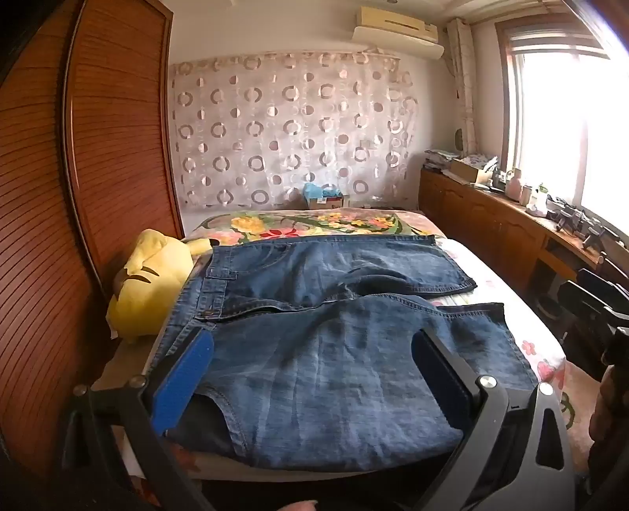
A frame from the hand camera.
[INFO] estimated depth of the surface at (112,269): 0.636 m
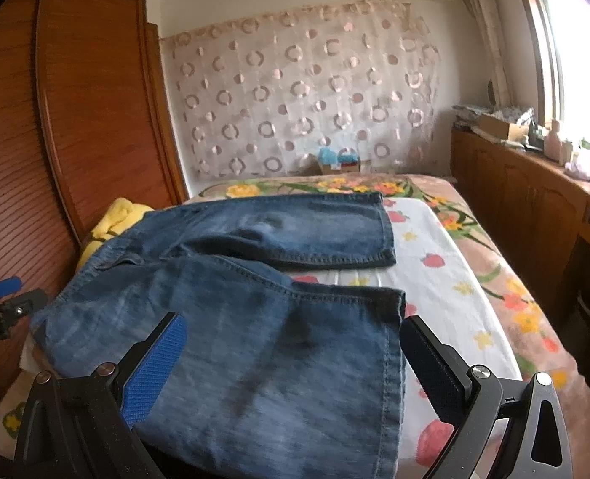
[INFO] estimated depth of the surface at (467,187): 1.672 m
